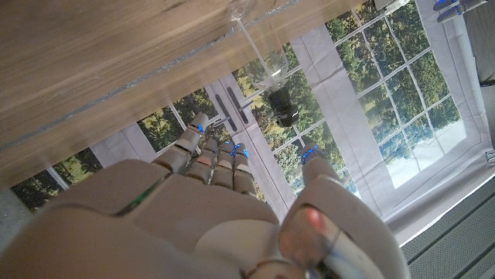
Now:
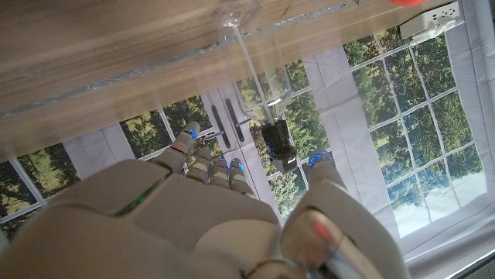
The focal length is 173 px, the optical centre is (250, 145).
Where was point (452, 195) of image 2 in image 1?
[436, 144]
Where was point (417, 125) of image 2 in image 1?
[399, 87]
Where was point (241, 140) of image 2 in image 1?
[246, 122]
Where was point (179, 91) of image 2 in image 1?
[186, 86]
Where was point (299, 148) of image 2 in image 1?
[297, 122]
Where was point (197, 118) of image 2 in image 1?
[204, 108]
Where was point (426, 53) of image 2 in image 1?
[400, 20]
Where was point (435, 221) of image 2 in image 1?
[423, 169]
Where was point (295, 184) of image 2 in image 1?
[297, 155]
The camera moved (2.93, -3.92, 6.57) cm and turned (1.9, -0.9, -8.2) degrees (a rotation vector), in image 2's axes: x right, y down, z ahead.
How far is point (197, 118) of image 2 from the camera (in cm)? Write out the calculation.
Match in image 1: (204, 108)
Lens distortion: small
Without the rotation = (204, 108) rotated by (-1.9, 0.9, 8.2) degrees = (212, 108)
Shift in x = 212 − 197 = 15 px
Pixels from centre = 212 − 250 = -38 px
Depth = (focal length × move right − pixels from centre × move ahead) / shift = (173 × 2.93 − (-38) × 6.57) / 15 = (506.89 − (-249.66)) / 15 = 756.55 / 15 = 50.4 cm
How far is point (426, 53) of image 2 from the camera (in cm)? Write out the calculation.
Match in image 1: (400, 20)
Lens distortion: small, but non-square pixels can throw off triangulation
Estimated depth ≈ 60.8 cm
